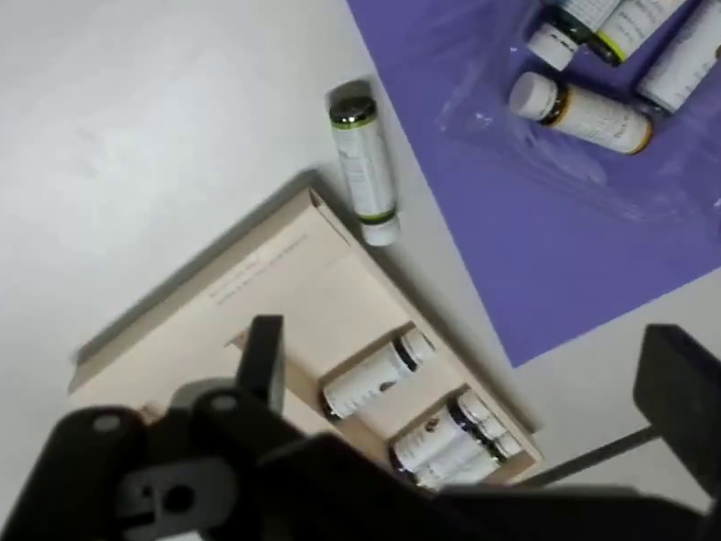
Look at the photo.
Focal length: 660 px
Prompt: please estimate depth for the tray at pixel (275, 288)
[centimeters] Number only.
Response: 35.6

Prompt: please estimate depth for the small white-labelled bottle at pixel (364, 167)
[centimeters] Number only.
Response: 33.3

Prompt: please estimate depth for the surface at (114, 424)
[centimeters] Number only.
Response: 10.6

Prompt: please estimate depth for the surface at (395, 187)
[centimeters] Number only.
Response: 37.1

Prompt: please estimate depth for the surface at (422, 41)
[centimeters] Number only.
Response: 32.8

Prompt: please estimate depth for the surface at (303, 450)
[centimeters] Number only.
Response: 9.5

